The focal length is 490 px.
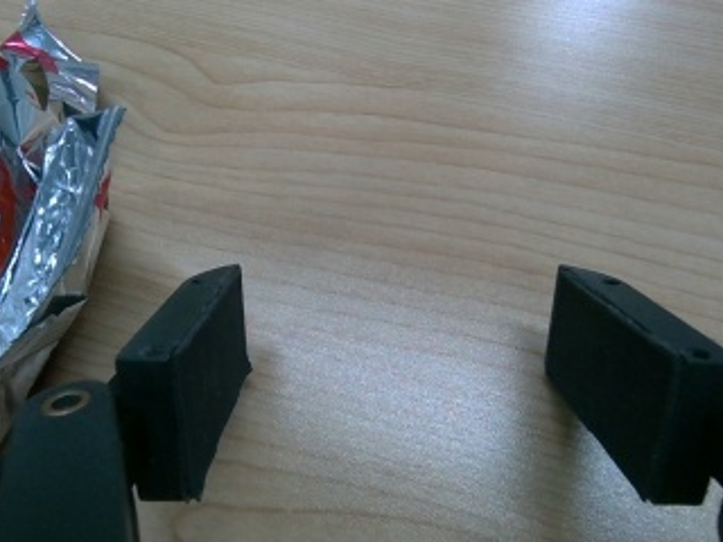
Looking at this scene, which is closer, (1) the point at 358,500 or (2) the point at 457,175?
(1) the point at 358,500

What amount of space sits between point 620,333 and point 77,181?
0.092 meters

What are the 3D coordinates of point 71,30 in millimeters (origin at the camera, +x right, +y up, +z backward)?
(-107, 89, -178)

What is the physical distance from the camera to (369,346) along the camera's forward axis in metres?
0.112

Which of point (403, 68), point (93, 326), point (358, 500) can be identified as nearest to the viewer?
point (358, 500)

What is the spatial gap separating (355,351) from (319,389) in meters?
0.012

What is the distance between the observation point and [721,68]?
15.5 centimetres

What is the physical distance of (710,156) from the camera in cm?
13.7

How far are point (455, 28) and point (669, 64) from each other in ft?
0.228

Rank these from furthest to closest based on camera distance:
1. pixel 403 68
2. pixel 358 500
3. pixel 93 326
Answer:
pixel 403 68
pixel 93 326
pixel 358 500

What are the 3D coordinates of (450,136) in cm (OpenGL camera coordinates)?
(2.6, 3.9, -14.4)

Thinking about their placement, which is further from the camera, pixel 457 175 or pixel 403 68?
pixel 403 68

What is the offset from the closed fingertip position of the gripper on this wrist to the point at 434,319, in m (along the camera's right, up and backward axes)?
(0.010, -0.005, -0.002)

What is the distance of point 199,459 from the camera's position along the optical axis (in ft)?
0.229

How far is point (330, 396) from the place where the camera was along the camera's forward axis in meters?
0.106

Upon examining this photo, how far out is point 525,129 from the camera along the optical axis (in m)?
0.145

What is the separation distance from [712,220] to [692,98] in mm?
47

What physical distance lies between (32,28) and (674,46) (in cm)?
21.2

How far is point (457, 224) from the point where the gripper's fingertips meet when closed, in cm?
3.0

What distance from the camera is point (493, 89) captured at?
0.504 ft

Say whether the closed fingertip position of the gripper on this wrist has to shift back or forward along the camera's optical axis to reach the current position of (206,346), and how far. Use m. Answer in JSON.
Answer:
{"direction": "back", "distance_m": 0.039}

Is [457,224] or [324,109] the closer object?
[457,224]

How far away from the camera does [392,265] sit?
12.2 centimetres

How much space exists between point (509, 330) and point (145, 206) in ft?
0.331

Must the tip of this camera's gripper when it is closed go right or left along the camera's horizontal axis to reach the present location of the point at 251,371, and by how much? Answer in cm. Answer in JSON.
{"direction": "left", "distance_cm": 3.2}

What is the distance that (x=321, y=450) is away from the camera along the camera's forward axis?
10.1 centimetres

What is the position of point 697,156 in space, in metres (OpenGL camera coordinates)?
(0.093, 0.032, -0.137)
